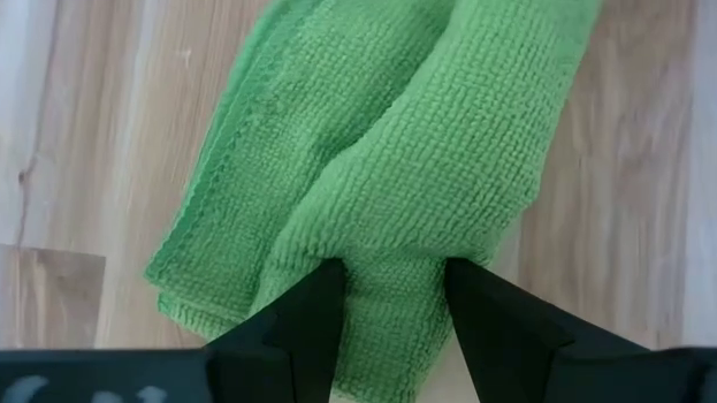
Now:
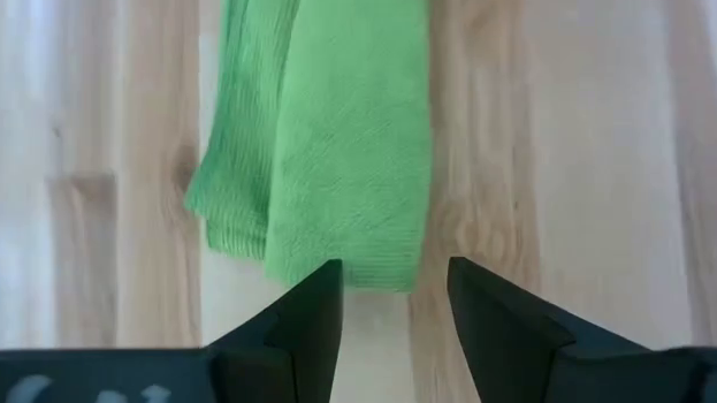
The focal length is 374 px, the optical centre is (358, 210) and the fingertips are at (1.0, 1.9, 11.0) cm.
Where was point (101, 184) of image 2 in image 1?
[79, 263]
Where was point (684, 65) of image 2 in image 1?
out of view
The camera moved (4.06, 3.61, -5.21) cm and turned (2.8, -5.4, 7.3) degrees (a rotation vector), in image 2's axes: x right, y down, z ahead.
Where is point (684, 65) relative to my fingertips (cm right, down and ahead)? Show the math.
In image 1: out of view, so can't triangulate
Estimated depth ≈ 12.0 cm
Right of the camera = (x - centre x) × depth / focal length = (684 - 358) × 12.0 / 374 = 10.5 cm
Down from the camera = (y - centre y) × depth / focal length = (65 - 210) × 12.0 / 374 = -4.7 cm
Offset = (right, down, depth) - fingertips = (10.5, -4.7, 12.0) - (1.0, 1.9, 11.0) = (9.5, -6.6, 1.0) cm
Is that point where the fingertips would close? no
